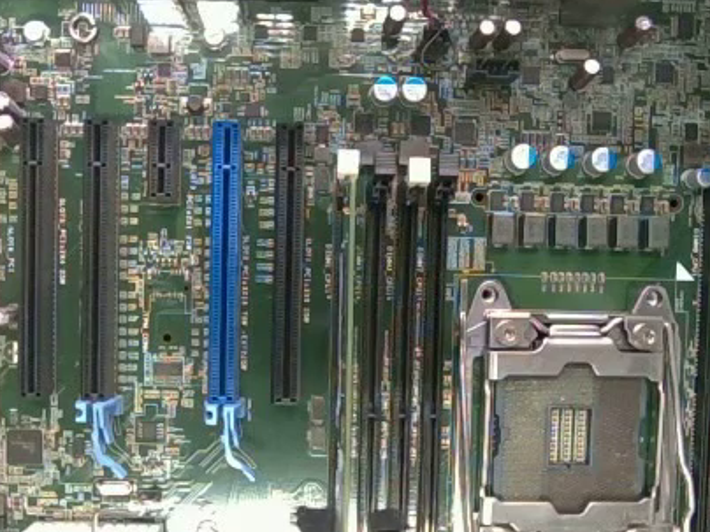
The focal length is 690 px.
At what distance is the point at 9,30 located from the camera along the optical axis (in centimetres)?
22.6

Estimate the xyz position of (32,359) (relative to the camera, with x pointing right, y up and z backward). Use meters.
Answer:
(-0.105, -0.030, -0.219)

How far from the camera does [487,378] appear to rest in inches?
8.97

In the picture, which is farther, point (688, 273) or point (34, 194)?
point (688, 273)

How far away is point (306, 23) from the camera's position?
0.234 meters

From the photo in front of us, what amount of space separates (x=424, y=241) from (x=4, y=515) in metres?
0.168

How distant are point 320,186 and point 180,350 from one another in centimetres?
7.2

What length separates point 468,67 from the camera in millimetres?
232

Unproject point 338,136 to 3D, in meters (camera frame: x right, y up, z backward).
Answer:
(-0.006, 0.043, -0.233)

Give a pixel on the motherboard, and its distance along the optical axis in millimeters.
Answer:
(167, 325), 227 millimeters

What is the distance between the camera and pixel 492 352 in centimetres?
22.7

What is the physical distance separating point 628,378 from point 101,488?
181 mm

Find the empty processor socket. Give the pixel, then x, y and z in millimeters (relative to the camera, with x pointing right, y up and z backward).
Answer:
[575,432], at (74, -56, -233)

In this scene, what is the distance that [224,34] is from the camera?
9.09 inches

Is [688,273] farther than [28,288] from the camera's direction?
Yes

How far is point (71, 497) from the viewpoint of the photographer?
22.3 cm

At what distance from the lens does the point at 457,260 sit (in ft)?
0.769

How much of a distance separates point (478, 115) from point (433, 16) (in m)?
0.037
